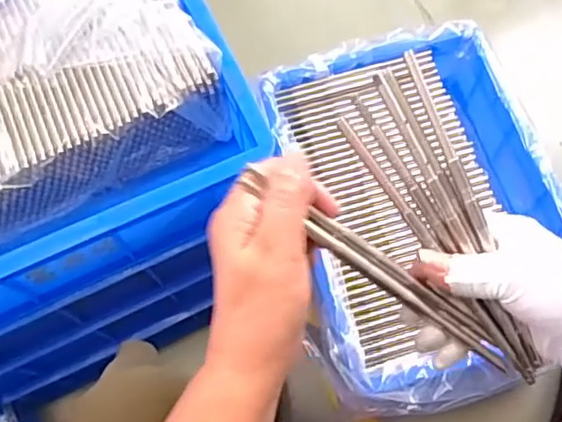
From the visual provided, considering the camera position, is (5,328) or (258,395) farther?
(5,328)

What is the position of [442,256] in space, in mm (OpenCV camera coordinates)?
(99, 28, 367)

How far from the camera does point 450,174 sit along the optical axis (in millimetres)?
372

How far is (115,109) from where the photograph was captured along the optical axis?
55.1 centimetres

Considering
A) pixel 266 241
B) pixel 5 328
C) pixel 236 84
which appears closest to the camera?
pixel 266 241

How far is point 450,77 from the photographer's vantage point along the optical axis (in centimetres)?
86.5

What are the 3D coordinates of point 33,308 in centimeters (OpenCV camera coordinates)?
(-23.6, 9.3, 59.4)

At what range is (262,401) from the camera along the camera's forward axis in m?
0.330

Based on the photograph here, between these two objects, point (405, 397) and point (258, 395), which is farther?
point (405, 397)

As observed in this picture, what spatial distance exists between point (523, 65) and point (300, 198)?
0.850 m

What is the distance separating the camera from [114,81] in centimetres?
55.7

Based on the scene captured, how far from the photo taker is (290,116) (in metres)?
0.747

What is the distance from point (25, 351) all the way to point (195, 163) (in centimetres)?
28.7

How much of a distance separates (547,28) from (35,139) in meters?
0.892

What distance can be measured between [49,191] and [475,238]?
39.3 centimetres

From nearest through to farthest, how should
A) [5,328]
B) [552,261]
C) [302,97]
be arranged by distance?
[552,261] → [5,328] → [302,97]

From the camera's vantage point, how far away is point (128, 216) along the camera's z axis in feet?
1.677

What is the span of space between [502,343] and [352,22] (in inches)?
29.77

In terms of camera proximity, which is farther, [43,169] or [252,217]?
[43,169]

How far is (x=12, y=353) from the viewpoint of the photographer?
675 millimetres

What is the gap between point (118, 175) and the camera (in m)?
0.602

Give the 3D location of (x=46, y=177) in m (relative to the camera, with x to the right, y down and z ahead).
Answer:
(-0.210, -0.031, 0.554)

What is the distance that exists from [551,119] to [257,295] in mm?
854
